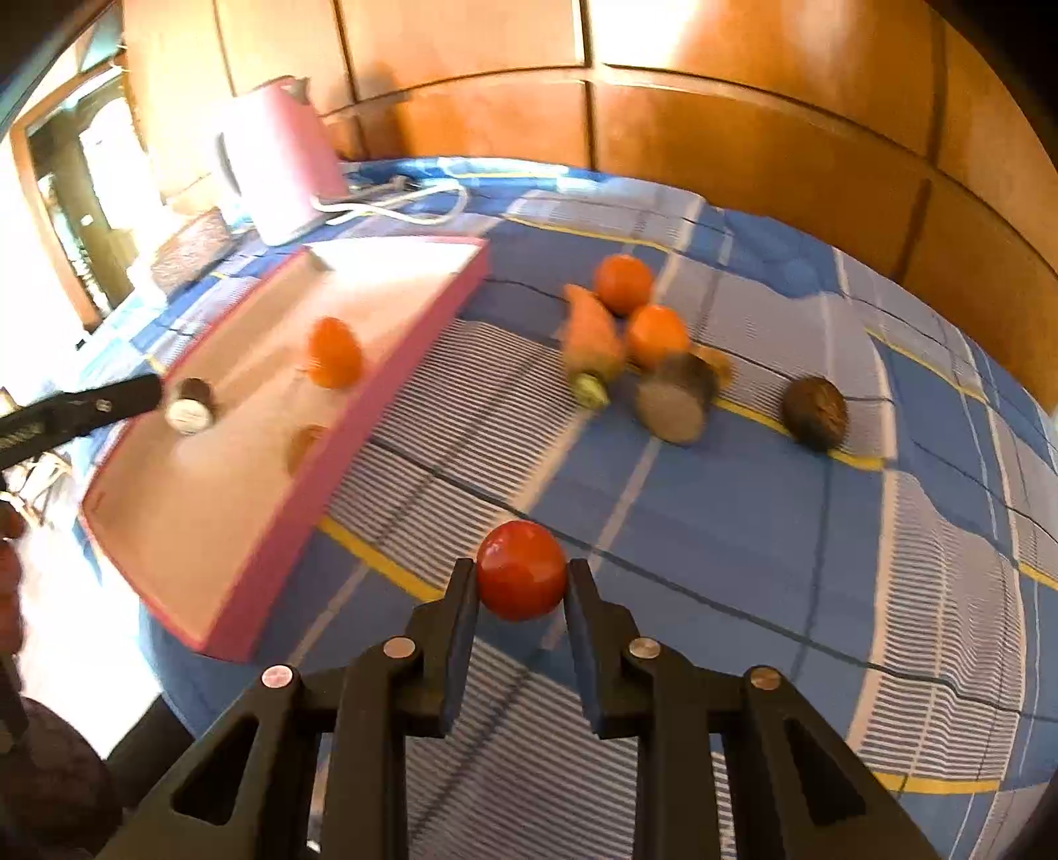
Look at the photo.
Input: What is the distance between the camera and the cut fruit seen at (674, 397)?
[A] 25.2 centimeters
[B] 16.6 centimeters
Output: B
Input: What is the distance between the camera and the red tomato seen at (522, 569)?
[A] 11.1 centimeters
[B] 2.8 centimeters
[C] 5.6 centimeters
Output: A
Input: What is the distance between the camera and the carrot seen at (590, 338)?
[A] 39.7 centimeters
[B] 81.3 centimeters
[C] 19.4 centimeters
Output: C
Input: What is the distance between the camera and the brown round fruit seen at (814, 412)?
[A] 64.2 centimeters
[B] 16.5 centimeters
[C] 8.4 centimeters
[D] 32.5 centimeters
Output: B
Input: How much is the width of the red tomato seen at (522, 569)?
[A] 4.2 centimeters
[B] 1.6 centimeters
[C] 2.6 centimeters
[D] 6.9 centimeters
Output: C
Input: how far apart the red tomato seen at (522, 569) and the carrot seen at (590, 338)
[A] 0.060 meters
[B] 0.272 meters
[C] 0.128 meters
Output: C
